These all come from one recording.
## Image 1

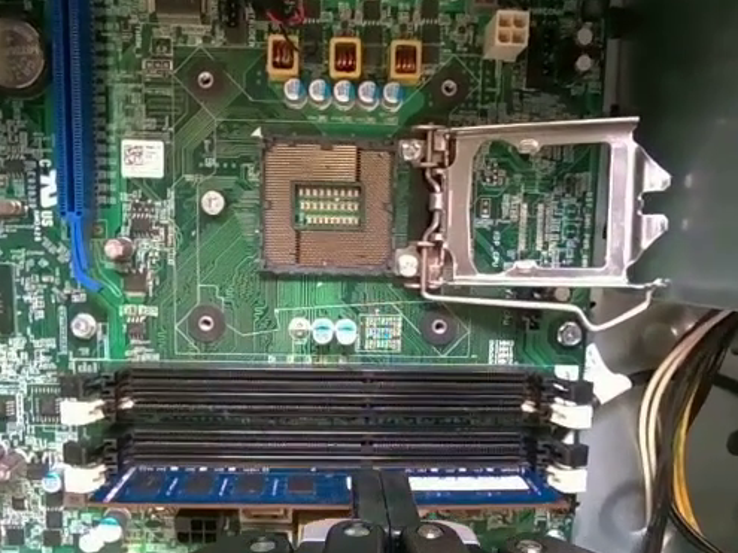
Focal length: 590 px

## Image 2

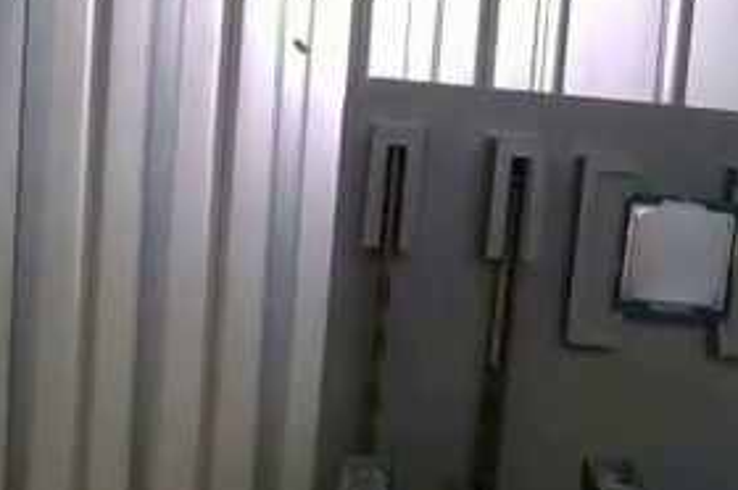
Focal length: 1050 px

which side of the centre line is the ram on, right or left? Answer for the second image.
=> right
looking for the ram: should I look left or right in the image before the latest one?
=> left
